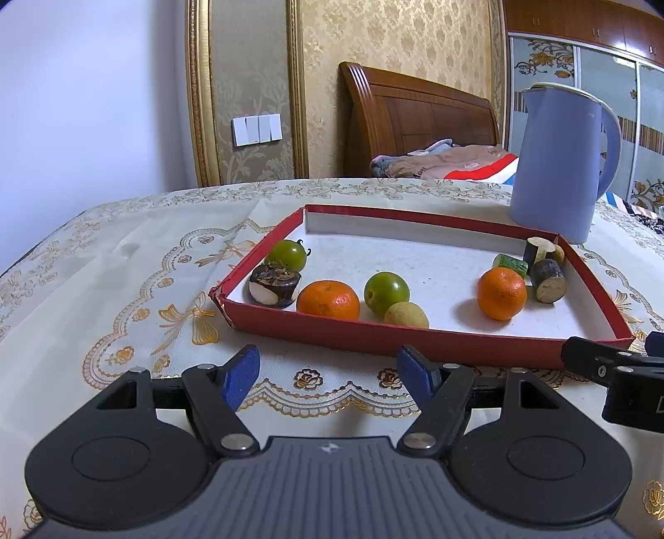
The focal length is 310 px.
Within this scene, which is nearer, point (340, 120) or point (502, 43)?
point (340, 120)

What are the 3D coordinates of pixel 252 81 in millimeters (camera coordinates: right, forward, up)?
(-234, 800, 597)

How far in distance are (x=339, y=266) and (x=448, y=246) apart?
0.432ft

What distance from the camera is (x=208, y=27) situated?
617 mm

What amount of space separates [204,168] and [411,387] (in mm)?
862

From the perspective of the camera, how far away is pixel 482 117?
1.93 meters

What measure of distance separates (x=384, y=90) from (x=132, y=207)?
111.9cm

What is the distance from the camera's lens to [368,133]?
1.10 metres

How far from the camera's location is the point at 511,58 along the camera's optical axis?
2.41 metres

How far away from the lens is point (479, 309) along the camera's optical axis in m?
0.24

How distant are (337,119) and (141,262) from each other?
105.0 centimetres

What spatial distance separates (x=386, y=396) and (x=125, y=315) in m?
0.23

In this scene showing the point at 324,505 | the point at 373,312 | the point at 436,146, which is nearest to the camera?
the point at 324,505

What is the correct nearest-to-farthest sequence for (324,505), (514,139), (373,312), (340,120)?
(324,505), (373,312), (340,120), (514,139)

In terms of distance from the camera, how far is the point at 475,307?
0.791 ft

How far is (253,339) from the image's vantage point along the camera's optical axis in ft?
0.72

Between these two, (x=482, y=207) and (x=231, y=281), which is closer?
(x=231, y=281)

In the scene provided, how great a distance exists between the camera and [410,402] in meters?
0.17

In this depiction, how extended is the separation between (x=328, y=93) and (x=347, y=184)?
0.72 m

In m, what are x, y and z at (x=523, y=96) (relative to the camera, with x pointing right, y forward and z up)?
(0.288, 0.333, 0.264)

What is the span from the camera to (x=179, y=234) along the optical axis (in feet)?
1.30

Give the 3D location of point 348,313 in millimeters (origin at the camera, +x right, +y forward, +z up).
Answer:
(14, 209, -26)

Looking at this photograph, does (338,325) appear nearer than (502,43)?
Yes
